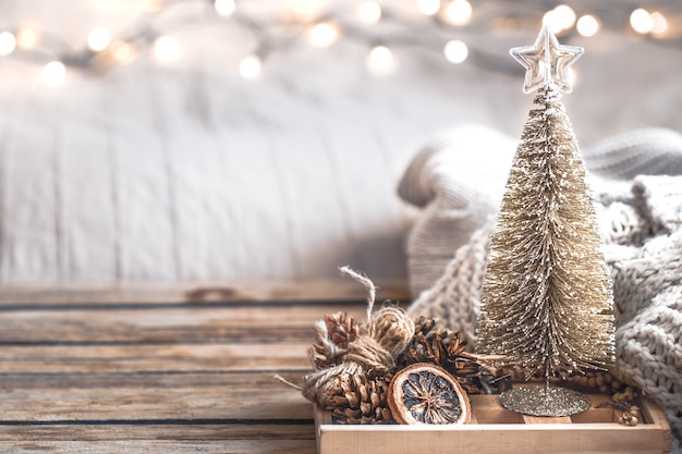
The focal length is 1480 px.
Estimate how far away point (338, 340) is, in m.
1.144
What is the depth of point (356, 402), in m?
1.073
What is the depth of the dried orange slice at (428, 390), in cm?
107.2
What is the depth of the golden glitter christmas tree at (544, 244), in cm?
108.2
